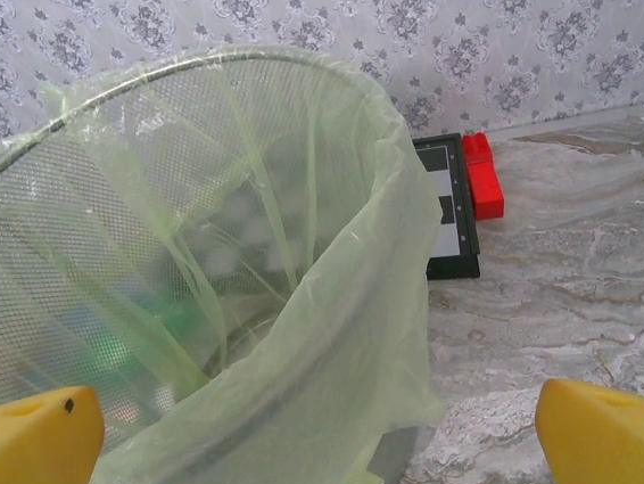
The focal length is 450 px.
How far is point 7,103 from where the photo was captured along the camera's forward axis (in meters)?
0.594

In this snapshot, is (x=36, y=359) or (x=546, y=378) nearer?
(x=36, y=359)

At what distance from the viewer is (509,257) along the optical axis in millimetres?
455

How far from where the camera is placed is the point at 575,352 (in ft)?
1.251

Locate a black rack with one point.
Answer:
(450, 207)

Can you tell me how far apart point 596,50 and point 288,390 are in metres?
0.576

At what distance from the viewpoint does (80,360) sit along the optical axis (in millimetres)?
304

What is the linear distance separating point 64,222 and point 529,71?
0.526 metres

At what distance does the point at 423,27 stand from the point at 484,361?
1.201 ft

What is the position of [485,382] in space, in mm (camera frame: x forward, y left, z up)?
(385, -141, -121)

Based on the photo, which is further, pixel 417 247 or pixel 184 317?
pixel 184 317

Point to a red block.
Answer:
[481,173]

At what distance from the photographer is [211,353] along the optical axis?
17.66 inches

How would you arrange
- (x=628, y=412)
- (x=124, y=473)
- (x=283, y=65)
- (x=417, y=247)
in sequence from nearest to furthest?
(x=628, y=412), (x=124, y=473), (x=417, y=247), (x=283, y=65)

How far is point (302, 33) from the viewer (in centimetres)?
51.1

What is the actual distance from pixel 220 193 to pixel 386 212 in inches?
9.97

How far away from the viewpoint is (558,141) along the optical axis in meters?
0.536

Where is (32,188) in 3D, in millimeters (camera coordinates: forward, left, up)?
(279, 186, 34)

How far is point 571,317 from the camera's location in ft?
1.315
